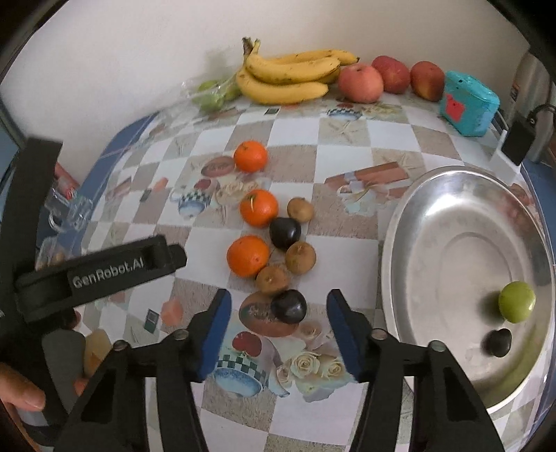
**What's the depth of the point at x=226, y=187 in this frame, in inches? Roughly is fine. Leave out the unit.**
10

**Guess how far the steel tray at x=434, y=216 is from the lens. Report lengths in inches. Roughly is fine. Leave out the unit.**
6

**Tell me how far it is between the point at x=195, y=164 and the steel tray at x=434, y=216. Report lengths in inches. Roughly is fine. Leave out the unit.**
12

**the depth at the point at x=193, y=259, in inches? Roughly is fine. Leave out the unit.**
8

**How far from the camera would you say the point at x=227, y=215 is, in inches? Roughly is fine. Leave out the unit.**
9

